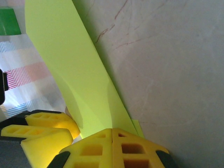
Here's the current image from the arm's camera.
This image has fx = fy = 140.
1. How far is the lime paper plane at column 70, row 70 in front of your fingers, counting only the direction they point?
3 cm.
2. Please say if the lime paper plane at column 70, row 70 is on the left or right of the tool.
Left.
